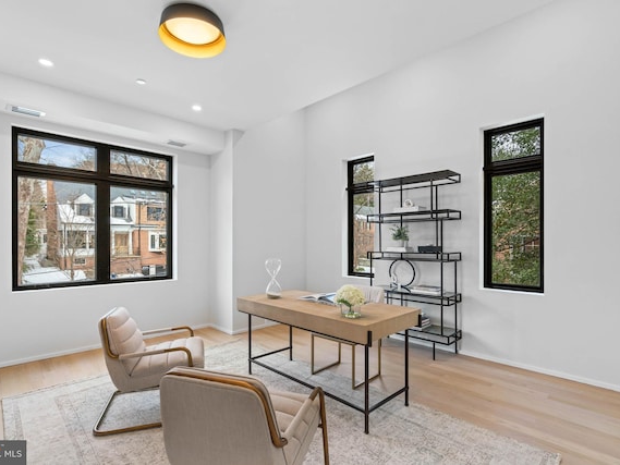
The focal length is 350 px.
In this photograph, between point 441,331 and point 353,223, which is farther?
point 353,223

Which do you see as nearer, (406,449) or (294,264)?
(406,449)

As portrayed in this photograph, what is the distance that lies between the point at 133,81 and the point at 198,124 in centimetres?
132

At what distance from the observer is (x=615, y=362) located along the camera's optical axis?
313 cm

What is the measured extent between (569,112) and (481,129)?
0.79m

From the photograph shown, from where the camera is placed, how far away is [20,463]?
81.6 inches

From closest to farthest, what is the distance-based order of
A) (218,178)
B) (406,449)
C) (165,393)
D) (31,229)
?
(165,393)
(406,449)
(31,229)
(218,178)

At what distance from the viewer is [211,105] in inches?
161

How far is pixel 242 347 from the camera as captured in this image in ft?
14.0

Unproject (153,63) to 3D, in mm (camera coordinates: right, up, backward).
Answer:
(-1416, 1520, -3108)

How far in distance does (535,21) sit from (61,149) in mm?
5357

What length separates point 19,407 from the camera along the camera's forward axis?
2686mm

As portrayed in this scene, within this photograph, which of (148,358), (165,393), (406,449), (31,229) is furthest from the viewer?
(31,229)

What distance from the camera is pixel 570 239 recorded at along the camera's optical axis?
335cm

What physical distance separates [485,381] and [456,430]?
1.04 m

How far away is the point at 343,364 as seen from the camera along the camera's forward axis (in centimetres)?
372

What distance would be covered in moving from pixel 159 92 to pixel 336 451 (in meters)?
3.71

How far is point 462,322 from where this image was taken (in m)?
4.08

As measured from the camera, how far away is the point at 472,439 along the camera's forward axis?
7.77ft

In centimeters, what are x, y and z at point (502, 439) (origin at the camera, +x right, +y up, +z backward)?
(128, -138, -237)

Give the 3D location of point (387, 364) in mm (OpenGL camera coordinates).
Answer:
(816, -1400, -3742)

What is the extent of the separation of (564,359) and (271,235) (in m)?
3.80

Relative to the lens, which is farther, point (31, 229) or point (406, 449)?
point (31, 229)
